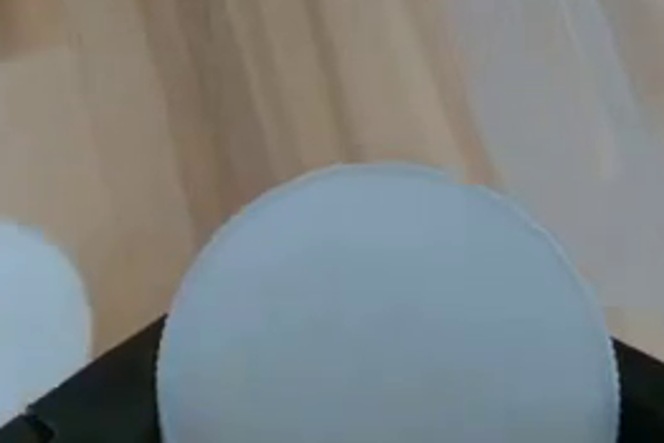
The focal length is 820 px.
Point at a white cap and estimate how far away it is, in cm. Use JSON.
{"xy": [389, 380], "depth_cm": 7.9}
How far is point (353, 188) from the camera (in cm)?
8.6
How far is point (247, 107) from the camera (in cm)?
23.9
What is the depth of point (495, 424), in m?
0.077
